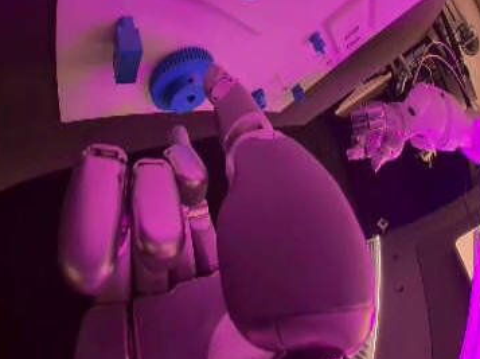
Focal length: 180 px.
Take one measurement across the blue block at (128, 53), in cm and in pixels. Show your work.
Actual size ≈ 3.1 cm
Edge pixels: (128, 16), (128, 84)
Size in pixels = 84 - 16 = 68 px
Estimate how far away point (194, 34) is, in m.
0.114
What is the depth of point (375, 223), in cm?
207.9
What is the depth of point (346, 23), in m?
0.157
